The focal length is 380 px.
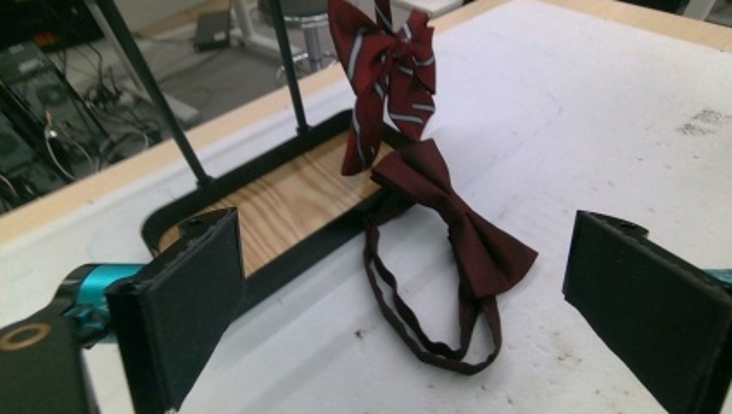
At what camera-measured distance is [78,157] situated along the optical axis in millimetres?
1390

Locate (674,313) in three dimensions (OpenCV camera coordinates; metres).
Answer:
(0.054, 0.019, 0.065)

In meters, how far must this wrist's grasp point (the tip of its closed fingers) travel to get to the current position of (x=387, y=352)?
0.130

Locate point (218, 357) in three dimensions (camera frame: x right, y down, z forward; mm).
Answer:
(-87, 91, 221)

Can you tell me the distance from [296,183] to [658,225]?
0.871 ft

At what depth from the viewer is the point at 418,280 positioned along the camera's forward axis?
0.806 ft

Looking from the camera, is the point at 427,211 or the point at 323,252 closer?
the point at 323,252

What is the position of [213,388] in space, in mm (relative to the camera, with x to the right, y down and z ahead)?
(-86, 104, 210)

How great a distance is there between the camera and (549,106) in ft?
1.177

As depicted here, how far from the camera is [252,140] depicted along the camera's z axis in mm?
363

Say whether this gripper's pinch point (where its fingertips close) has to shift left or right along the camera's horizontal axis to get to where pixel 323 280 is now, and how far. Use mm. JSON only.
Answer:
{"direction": "left", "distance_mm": 38}

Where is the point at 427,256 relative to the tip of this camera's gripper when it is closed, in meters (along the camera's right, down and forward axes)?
(0.032, 0.028, 0.145)

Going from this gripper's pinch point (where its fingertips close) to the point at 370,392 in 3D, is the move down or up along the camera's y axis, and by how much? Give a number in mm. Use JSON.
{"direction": "down", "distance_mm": 95}

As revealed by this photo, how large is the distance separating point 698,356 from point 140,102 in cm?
198.7

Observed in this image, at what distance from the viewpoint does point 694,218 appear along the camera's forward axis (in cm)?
26.0

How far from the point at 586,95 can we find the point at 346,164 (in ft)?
0.883

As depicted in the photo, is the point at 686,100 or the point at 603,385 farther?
the point at 686,100

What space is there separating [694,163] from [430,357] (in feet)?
0.886

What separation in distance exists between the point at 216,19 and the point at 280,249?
2.262 meters

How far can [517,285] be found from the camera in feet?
0.777

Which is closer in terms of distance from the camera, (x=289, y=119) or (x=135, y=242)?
(x=135, y=242)

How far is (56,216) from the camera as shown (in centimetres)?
33.8

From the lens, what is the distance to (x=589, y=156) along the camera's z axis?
30.9cm

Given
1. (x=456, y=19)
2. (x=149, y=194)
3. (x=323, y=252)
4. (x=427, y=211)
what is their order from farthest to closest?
(x=456, y=19), (x=149, y=194), (x=427, y=211), (x=323, y=252)

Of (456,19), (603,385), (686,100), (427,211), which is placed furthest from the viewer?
(456,19)

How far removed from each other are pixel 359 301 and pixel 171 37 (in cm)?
245.4

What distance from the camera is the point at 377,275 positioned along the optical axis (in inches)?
9.86
